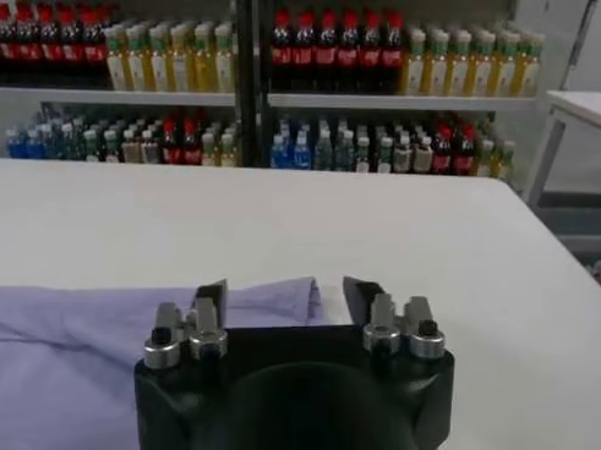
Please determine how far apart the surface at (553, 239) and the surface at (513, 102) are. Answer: My estimate is 1.012 m.
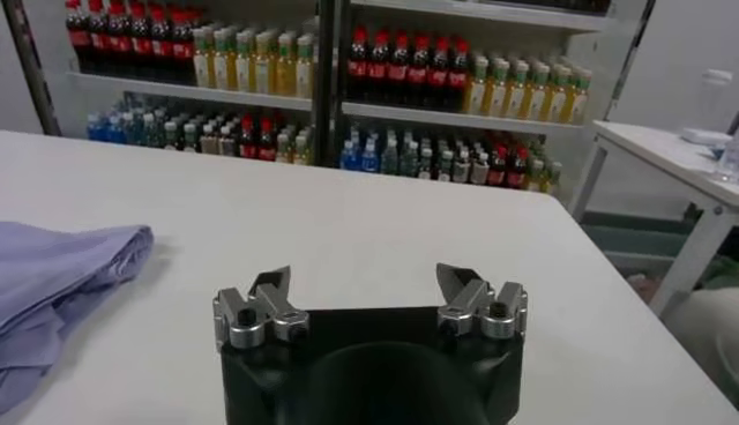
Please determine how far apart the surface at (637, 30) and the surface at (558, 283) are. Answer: My estimate is 1.143 m.
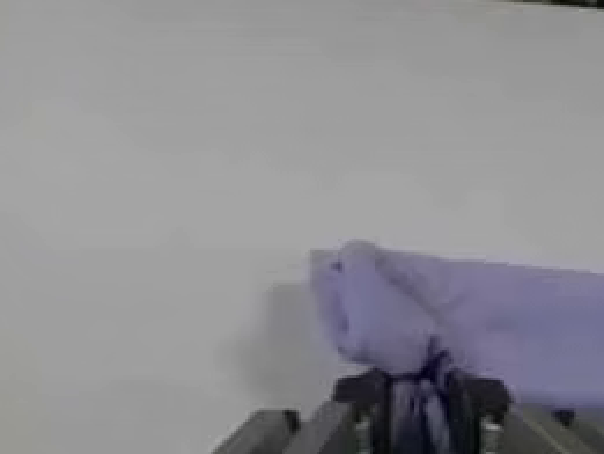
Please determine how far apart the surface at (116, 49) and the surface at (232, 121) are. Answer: My estimate is 0.111 m.
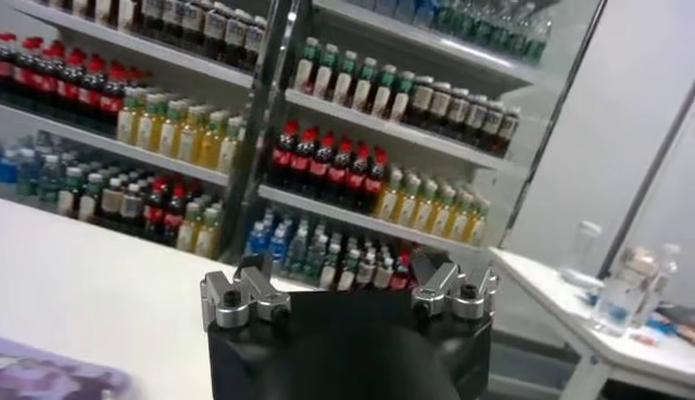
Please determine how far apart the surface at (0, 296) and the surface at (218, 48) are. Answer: My estimate is 1.106 m.
